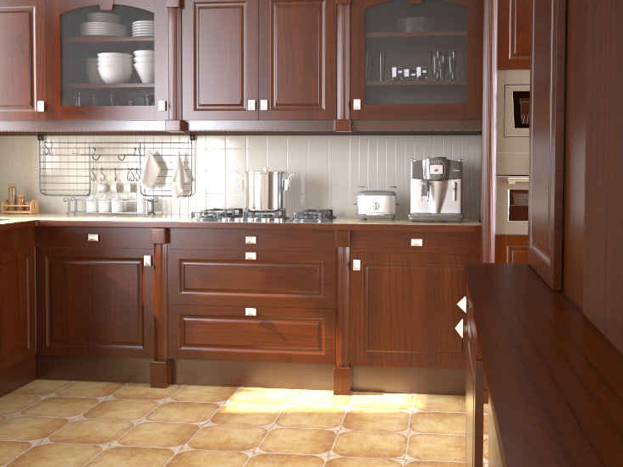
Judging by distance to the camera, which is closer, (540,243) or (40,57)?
(540,243)

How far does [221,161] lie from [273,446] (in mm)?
1822

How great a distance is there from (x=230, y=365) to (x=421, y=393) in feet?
3.07

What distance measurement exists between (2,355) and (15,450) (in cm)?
78

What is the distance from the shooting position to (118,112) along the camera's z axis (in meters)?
3.82

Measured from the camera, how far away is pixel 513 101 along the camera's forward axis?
337cm

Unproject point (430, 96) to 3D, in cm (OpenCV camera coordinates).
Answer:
(57, -66, 355)

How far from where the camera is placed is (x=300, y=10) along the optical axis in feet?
11.9

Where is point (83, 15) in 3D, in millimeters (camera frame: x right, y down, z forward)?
(-1151, -1104, 3822)

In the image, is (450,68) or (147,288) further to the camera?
(147,288)

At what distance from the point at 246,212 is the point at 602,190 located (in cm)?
265

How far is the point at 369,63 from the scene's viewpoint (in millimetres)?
3584

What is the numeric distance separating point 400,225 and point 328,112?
0.67m

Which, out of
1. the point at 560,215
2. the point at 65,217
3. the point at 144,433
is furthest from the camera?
the point at 65,217

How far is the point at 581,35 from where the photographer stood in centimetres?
137

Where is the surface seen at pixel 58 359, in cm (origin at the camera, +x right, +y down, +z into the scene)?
(-127, 63, 388)

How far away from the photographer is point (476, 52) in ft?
11.4

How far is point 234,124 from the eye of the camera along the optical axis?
374cm

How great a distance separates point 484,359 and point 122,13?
3.27m

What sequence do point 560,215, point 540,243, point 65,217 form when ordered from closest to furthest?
point 560,215, point 540,243, point 65,217

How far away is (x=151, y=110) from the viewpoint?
379 centimetres

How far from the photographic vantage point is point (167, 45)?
12.3 feet
